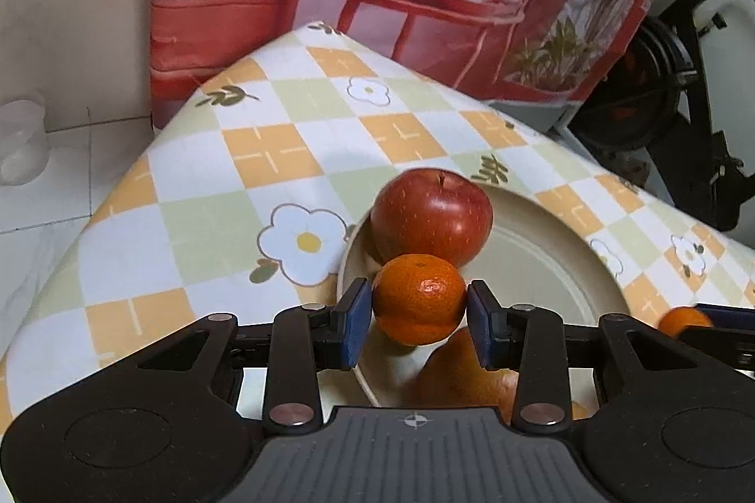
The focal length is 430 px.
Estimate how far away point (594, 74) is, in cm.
121.1
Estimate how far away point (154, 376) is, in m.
0.063
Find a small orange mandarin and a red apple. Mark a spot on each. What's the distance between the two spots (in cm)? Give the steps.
Small orange mandarin: pixel (419, 297), depth ~ 14.5 cm
Red apple: pixel (433, 215), depth ~ 20.3 cm
Difference in the image plane ~ 2.6 cm
Depth difference = 20.3 - 14.5 = 5.8 cm
Straight-line distance = sqrt(difference in the image plane**2 + depth difference**2) = sqrt(2.6**2 + 5.8**2) = 6.4 cm
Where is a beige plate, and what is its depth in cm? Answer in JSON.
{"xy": [545, 252], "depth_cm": 29.0}
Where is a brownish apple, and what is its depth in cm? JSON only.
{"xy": [459, 376], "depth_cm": 15.7}
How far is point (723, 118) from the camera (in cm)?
123.3
